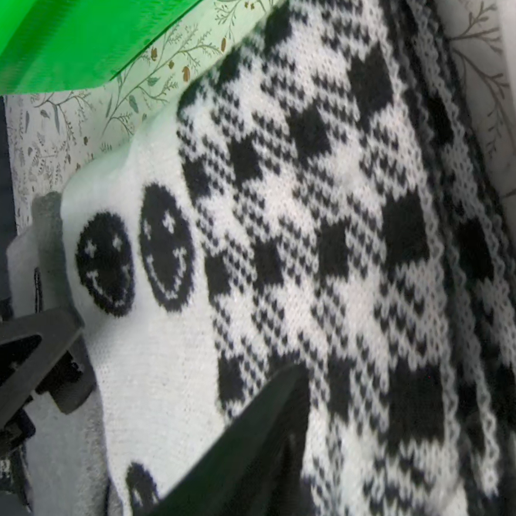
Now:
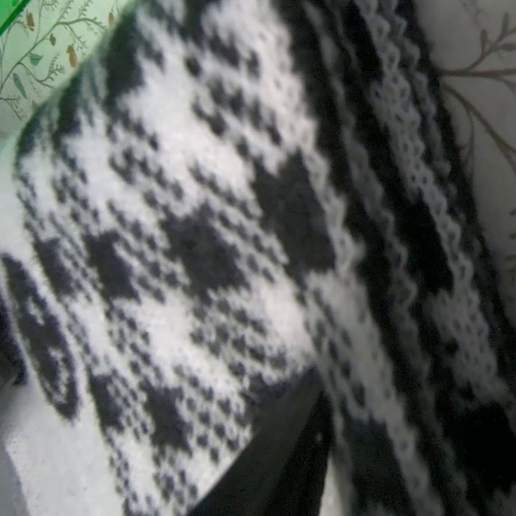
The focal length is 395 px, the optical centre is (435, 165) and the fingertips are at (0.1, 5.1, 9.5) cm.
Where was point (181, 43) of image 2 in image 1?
[320, 7]
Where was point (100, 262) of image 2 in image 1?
[238, 159]
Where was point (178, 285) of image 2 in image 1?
[290, 158]
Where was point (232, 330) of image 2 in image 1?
[322, 182]
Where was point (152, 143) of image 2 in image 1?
[291, 68]
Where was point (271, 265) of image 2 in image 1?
[349, 127]
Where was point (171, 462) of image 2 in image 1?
[268, 299]
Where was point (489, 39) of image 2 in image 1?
[473, 16]
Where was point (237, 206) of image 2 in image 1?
[336, 90]
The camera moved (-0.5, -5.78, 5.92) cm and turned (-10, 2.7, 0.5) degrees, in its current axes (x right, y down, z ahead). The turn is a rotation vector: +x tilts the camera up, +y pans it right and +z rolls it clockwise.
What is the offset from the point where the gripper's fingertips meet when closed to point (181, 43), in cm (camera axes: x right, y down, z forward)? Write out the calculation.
Same point in image 1: (320, 7)
Lens distortion: small, but non-square pixels can throw off triangulation
Estimated depth ≈ 7.7 cm
Right of the camera ≈ -5.0 cm
Down from the camera ≈ -2.2 cm
Offset = (right, down, depth) − fingertips = (-5.0, -2.2, 7.7) − (0.1, 5.1, 9.5) = (-5.1, -7.3, -1.8) cm
Is that point where the fingertips would close? no
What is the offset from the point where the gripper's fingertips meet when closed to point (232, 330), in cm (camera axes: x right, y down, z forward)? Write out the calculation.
Same point in image 1: (322, 182)
Lens distortion: small
Corrected for the turn = (322, 182) rotated by (10, -2.7, -0.5) degrees = (300, 114)
Parallax in y = 114 − 330 = -216 px
Pixels from centre = 114 − 165 = -51 px
Depth = (focal length × move down − pixels from centre × move ahead) ÷ parallax = (395 × (-5.78) − (-51) × 5.92) ÷ (-216) = (-2283.1 − (-301.92)) ÷ (-216) = -1981.18 ÷ (-216) = 9.2 cm
Right of the camera ≈ -4.7 cm
Down from the camera ≈ 3.6 cm
Offset = (right, down, depth) − fingertips = (-4.7, 3.6, 9.2) − (0.1, 5.1, 9.5) = (-4.8, -1.5, -0.3) cm
Is that point where the fingertips would close? maybe
